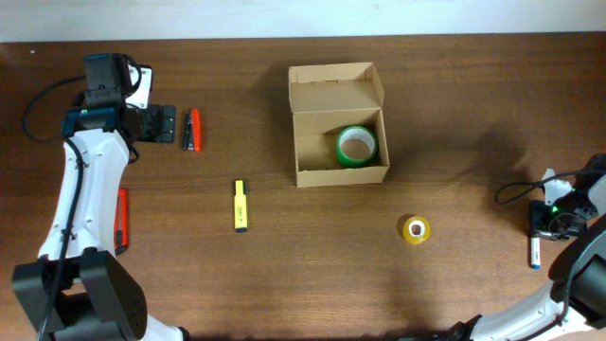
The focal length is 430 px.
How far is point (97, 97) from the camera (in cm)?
60.7
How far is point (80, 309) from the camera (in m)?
0.455
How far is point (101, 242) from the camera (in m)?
0.445
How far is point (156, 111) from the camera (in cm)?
74.0
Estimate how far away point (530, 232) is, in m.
0.838
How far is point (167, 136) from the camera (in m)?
0.768
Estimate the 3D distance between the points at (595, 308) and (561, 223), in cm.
32.5
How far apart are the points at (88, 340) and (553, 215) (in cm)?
77.9
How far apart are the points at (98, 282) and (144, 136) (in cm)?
36.8
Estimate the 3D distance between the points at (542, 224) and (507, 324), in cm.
29.3
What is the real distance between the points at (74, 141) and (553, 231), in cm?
82.2
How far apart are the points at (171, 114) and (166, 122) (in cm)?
1.9
